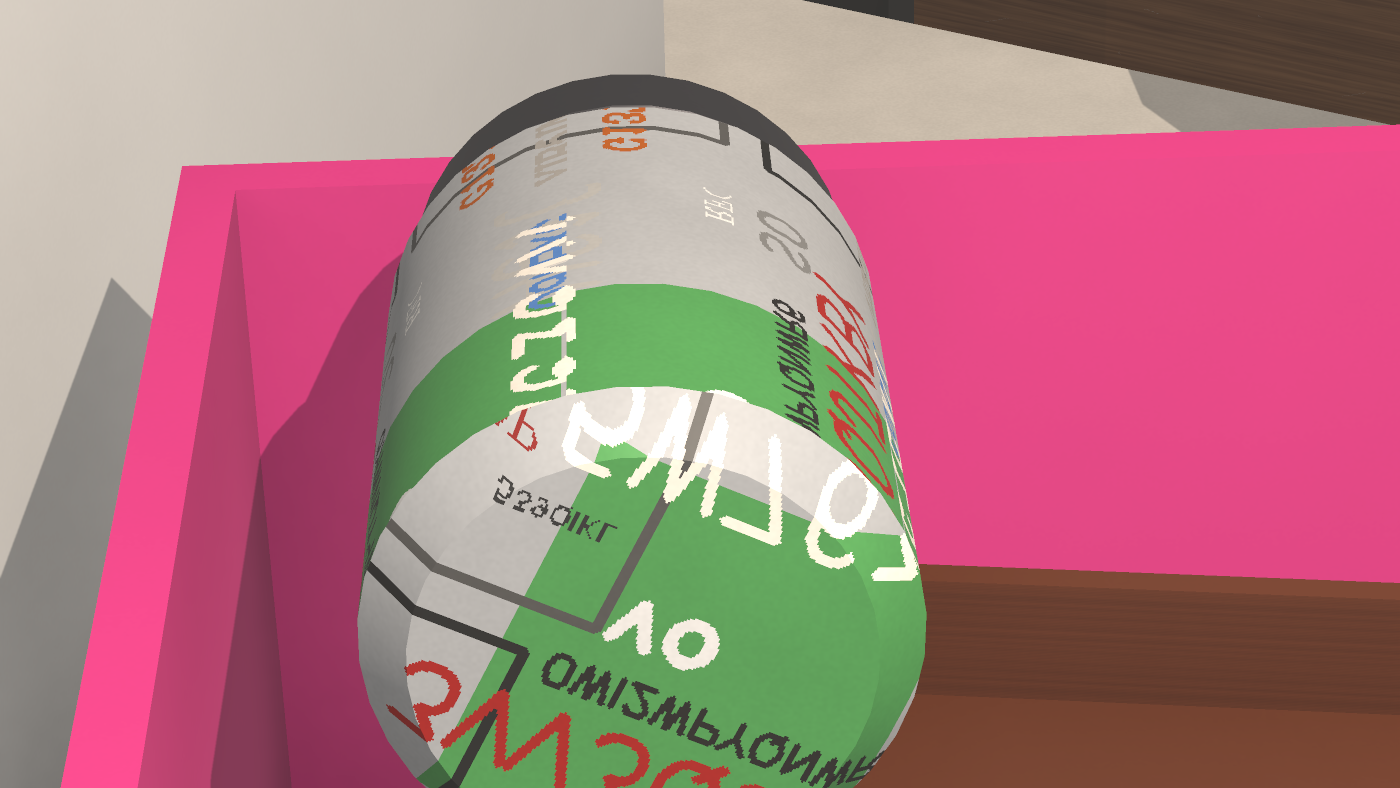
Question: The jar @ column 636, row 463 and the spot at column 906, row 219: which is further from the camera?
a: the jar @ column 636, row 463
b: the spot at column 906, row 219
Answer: b

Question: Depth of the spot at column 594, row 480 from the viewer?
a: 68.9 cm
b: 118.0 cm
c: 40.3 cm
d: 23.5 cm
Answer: c

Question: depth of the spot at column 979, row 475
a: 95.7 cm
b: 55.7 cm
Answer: b

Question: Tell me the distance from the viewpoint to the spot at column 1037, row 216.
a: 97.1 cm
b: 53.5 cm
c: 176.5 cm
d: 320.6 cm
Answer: b

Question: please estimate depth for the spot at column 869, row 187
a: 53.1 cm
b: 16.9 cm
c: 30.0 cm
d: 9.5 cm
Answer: a

